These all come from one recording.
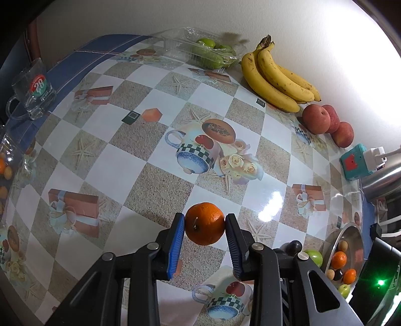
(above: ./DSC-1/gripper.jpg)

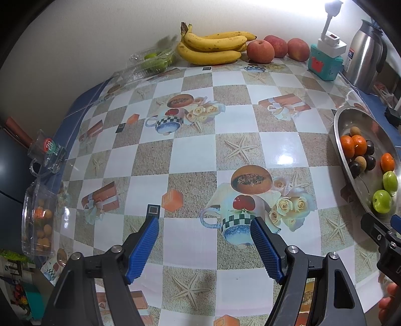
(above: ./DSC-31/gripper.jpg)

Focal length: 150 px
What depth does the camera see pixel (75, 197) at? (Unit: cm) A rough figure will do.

23 centimetres

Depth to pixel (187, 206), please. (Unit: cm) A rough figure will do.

19 centimetres

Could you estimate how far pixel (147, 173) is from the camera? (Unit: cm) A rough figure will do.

22 centimetres

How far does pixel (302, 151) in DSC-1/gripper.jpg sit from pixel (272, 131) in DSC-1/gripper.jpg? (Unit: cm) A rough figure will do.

8 centimetres

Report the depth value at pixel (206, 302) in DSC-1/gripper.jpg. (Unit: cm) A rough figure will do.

14 centimetres

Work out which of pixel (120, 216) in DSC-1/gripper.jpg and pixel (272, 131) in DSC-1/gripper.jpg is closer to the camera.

Pixel (120, 216) in DSC-1/gripper.jpg

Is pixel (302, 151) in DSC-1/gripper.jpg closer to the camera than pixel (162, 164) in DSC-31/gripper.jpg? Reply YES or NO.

NO

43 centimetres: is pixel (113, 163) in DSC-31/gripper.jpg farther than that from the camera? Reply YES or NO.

NO

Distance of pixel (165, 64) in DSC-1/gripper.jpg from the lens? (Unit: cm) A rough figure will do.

25 centimetres

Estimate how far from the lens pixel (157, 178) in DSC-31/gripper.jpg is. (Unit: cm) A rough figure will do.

21 centimetres

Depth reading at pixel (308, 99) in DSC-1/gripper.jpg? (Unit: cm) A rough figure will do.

25 centimetres

